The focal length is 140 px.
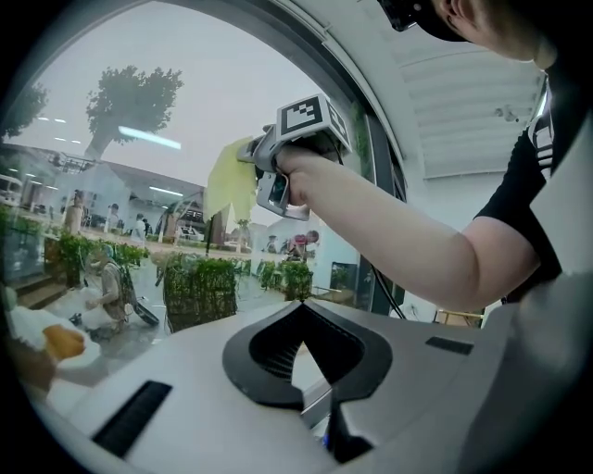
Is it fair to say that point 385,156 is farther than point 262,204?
Yes

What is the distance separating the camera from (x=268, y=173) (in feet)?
0.60

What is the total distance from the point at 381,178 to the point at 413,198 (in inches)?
40.19

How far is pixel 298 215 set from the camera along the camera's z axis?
198 millimetres

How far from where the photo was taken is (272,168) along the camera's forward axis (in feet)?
0.56

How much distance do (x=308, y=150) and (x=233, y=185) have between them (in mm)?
162

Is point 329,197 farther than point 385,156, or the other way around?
point 385,156

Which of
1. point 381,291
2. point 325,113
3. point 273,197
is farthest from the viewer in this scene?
point 381,291

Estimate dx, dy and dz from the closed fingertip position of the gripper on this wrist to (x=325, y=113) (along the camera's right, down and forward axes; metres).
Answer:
(0.023, -0.193, 0.019)

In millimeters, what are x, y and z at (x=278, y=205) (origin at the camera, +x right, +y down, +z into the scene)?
(-27, -39, 184)

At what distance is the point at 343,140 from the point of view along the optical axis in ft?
0.50

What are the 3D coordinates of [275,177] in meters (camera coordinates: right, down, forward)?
(-0.030, -0.077, 0.177)

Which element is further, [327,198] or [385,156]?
[385,156]

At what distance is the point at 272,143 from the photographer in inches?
6.10

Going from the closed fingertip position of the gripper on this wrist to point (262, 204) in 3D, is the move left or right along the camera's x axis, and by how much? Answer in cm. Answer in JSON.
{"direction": "left", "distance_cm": 5.7}

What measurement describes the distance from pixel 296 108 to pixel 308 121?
34mm

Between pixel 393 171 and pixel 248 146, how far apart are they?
1.10 metres

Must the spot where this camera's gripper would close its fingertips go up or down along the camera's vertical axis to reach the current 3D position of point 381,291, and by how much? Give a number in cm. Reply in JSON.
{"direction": "down", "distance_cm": 30.7}

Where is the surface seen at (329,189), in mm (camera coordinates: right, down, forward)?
(36, -53, 155)

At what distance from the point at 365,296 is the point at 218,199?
965 millimetres

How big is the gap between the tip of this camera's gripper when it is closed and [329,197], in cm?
11.0

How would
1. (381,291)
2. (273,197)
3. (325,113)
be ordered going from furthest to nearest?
(381,291), (273,197), (325,113)

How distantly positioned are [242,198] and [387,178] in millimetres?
1023

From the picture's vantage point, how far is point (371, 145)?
0.94m

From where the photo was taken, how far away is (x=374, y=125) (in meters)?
0.93

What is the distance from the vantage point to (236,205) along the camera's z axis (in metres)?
0.25

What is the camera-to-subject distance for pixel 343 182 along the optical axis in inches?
5.85
